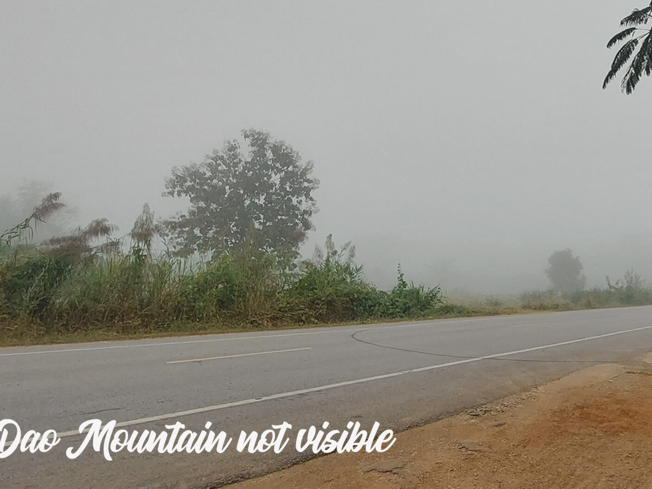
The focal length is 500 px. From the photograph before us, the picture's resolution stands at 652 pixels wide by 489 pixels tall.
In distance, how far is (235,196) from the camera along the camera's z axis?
32364 millimetres

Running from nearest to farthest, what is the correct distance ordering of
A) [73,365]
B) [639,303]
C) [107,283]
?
[73,365] < [107,283] < [639,303]

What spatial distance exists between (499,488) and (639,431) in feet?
7.09

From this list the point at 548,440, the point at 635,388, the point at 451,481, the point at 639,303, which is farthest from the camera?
the point at 639,303

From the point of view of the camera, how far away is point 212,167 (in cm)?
3310

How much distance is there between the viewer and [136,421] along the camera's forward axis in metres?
5.17

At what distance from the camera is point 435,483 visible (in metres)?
3.52

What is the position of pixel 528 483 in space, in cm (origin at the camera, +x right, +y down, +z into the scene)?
(148, 175, 343)

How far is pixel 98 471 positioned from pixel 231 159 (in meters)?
30.3

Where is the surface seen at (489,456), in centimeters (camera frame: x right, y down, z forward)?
(137, 178, 401)

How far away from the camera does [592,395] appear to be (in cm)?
598

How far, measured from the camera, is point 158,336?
13.8 m

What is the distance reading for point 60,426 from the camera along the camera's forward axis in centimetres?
511

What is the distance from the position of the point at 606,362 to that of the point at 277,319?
11.2 meters

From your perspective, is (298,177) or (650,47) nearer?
(650,47)

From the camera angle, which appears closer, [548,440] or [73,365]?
[548,440]

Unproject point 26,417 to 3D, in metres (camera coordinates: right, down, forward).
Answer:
(-2.81, 1.67, 5.42)

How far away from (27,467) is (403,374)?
4.75 m

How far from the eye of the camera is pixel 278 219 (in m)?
32.9

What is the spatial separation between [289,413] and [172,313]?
1117 cm

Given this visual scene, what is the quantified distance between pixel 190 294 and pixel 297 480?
1328 cm

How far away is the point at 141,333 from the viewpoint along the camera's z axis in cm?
1435

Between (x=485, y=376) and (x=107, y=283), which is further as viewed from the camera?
(x=107, y=283)
